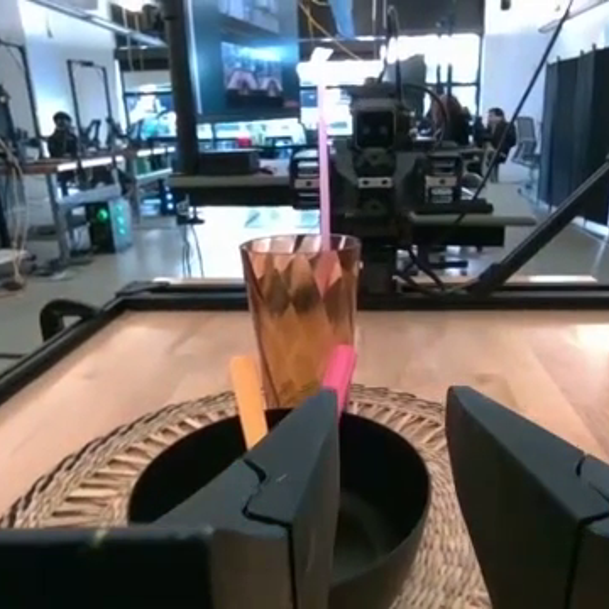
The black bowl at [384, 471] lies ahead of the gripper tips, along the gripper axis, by 19 centimetres.
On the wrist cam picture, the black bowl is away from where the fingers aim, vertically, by 15 centimetres down.
